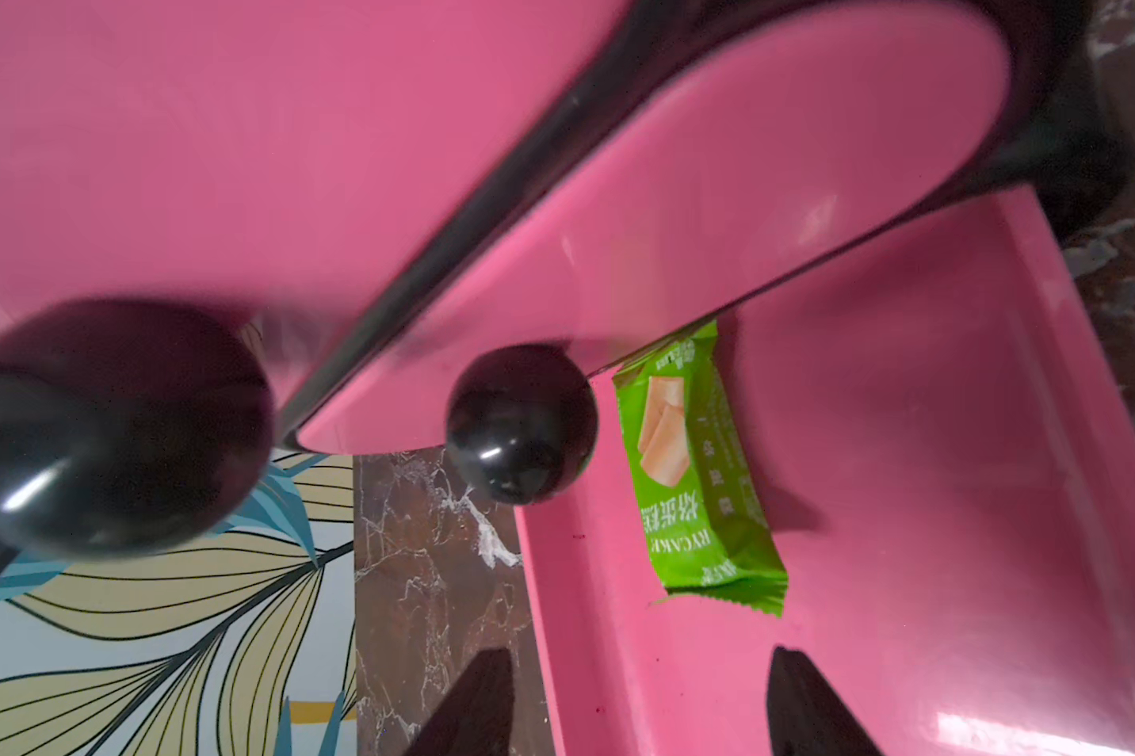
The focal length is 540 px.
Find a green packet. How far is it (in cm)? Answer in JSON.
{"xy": [700, 480], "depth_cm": 15.1}
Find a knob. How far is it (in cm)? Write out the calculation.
Pixel: (105, 427)
Opposite edges: (102, 299), (111, 559)
Size in pixels = sqrt((111 - 102)**2 + (559 - 299)**2) = 260 px
Real size ~ 2.9 cm
Distance = focal length * real size / size in pixels = 540 * 2.9 / 260 = 6.0 cm
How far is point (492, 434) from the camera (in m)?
0.098
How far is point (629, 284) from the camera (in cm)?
8.7
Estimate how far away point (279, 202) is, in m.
0.053
